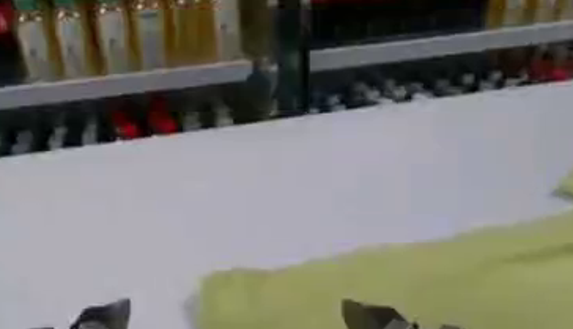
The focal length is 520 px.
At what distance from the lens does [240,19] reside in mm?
1027

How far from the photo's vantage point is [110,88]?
0.962m

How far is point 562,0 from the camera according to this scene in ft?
4.053

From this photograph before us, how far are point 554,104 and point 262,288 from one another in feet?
1.406

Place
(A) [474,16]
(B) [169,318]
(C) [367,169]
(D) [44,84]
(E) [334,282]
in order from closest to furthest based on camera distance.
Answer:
(B) [169,318]
(E) [334,282]
(C) [367,169]
(D) [44,84]
(A) [474,16]

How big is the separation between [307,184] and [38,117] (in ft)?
3.142

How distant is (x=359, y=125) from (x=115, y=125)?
670mm

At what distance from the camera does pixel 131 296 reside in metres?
0.297

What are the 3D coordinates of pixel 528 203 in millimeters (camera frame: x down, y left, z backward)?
(29, -172, -405)

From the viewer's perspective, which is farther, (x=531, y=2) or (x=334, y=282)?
(x=531, y=2)

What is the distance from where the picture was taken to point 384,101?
47.06 inches

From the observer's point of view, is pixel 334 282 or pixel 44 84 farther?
pixel 44 84

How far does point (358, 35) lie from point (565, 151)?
694 mm

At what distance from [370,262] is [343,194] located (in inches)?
3.39

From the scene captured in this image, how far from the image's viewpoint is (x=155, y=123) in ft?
3.507

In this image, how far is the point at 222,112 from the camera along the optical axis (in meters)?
1.190

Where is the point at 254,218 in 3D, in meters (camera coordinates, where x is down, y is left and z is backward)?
(0.039, 0.025, -0.379)

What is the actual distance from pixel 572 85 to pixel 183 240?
512mm

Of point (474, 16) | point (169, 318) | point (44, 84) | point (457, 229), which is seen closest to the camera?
point (169, 318)

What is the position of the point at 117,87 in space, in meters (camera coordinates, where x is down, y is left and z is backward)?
(-0.148, 0.324, -0.964)

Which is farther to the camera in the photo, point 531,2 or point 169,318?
point 531,2

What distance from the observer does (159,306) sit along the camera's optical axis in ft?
0.954

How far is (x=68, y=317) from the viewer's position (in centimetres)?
27.8
